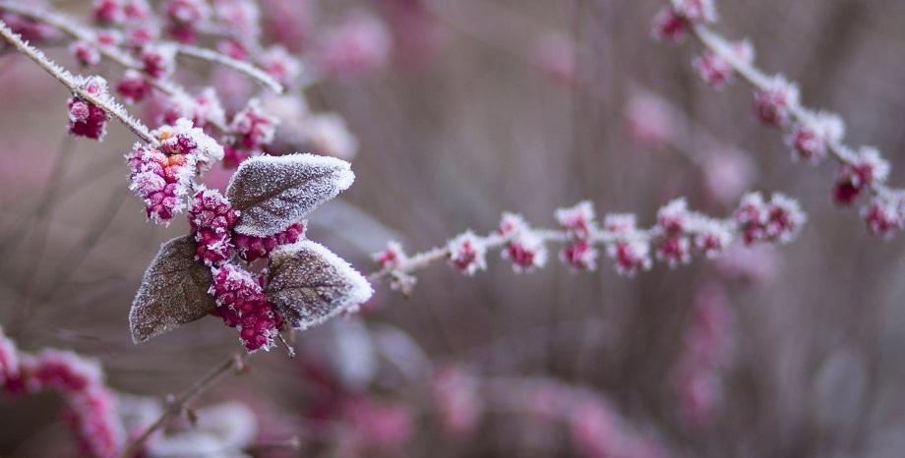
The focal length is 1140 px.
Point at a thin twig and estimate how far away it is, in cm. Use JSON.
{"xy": [763, 83], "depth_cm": 27.8}
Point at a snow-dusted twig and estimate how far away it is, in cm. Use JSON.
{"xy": [610, 234], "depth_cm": 26.7}
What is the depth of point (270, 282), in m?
0.23
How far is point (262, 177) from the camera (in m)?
0.22
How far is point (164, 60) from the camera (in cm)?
26.5
